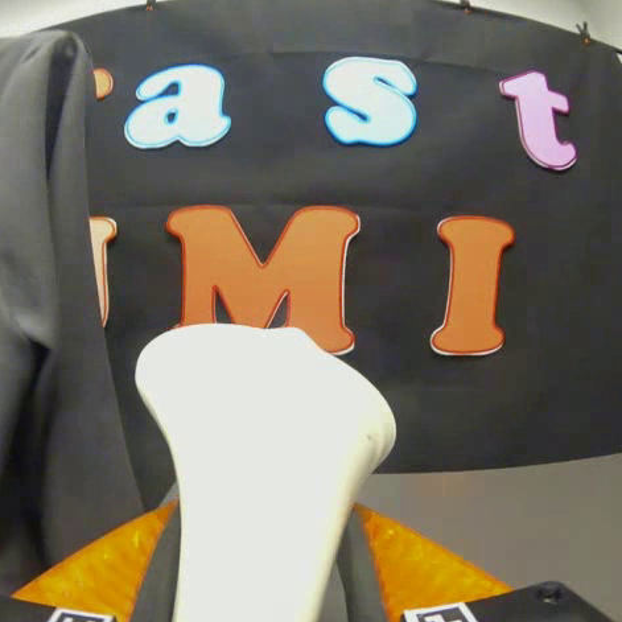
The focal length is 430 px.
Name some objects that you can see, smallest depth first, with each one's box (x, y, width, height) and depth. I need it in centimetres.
1. pink letter: [499, 71, 77, 99]; 74.5 cm
2. light blue letter: [324, 57, 93, 90]; 79.8 cm
3. light blue letter: [125, 65, 105, 84]; 83.2 cm
4. orange letter: [431, 215, 83, 140]; 83.6 cm
5. orange letter: [166, 206, 195, 149]; 86.5 cm

